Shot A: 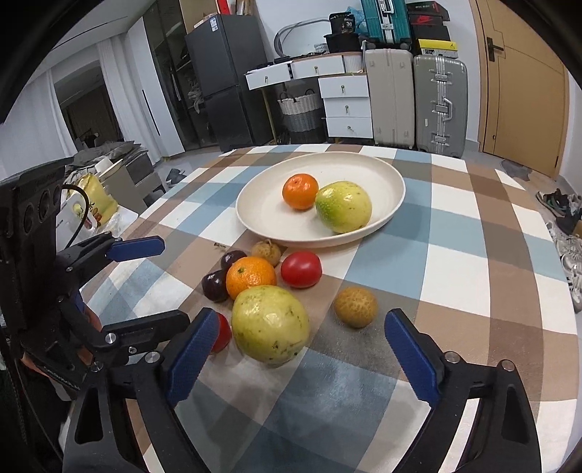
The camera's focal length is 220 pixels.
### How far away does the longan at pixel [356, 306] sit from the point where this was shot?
About 149 millimetres

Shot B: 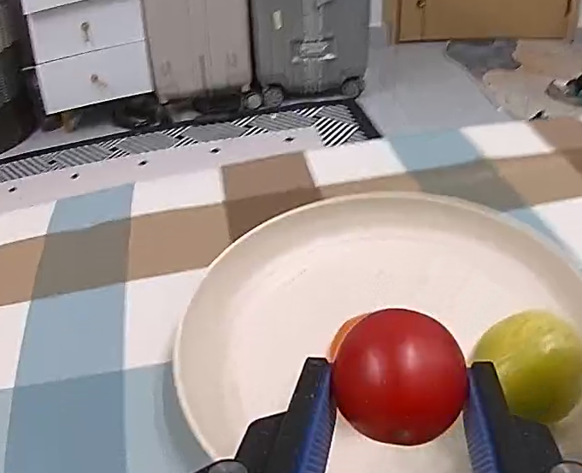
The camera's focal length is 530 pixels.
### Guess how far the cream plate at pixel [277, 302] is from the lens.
About 331 millimetres

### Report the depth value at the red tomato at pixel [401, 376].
About 112 millimetres

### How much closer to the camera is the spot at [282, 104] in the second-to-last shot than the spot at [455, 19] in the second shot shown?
829 millimetres

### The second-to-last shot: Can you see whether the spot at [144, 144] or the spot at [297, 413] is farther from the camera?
The spot at [144, 144]

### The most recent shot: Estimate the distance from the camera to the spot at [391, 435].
About 114 millimetres

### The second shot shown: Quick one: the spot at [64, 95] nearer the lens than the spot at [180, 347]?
No

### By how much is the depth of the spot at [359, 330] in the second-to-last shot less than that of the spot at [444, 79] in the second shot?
1956 millimetres

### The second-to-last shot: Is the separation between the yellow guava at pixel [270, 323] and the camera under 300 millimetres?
Yes

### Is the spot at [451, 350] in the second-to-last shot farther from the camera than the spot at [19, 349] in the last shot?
No

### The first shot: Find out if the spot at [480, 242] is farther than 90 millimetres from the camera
Yes

